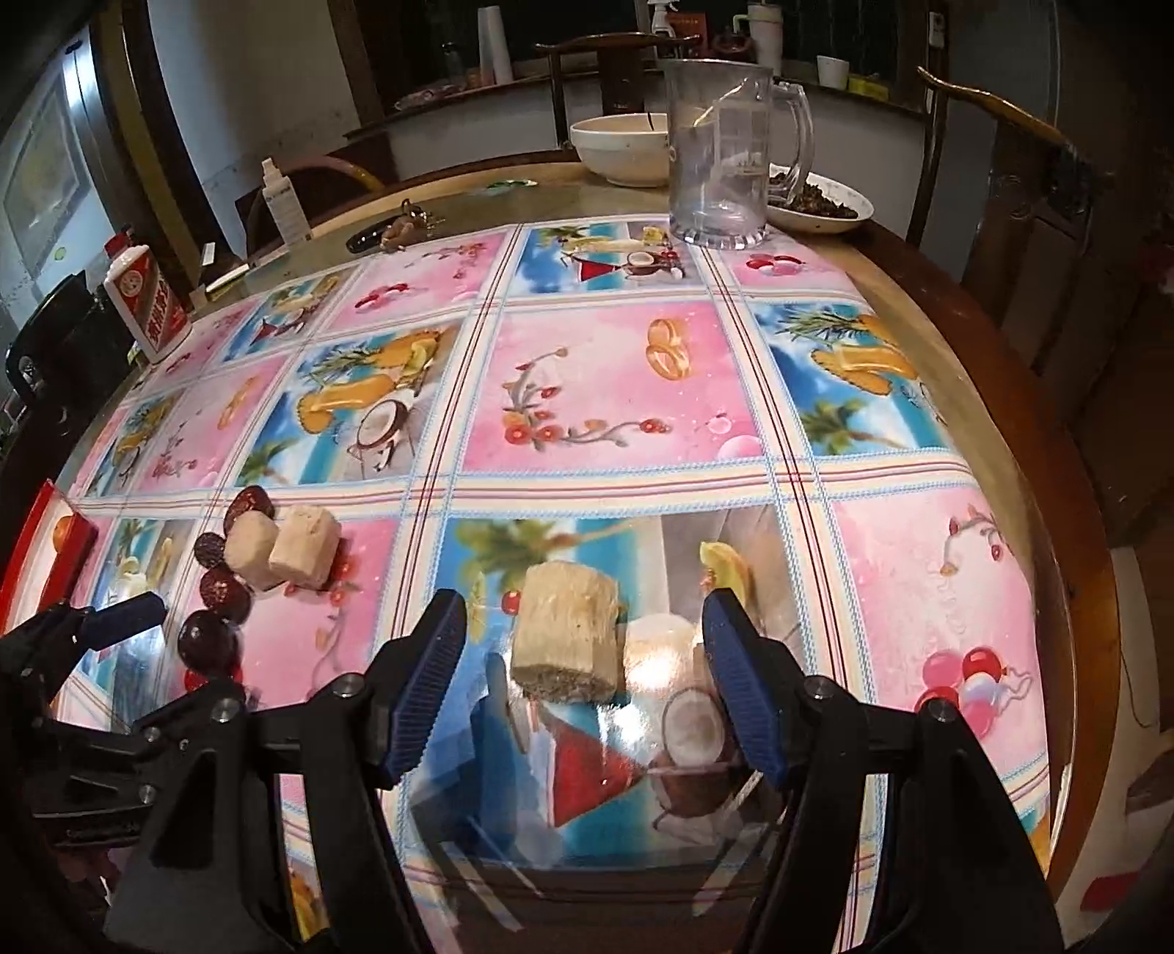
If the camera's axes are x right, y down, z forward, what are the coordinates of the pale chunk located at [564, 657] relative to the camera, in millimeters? -5, 45, 112
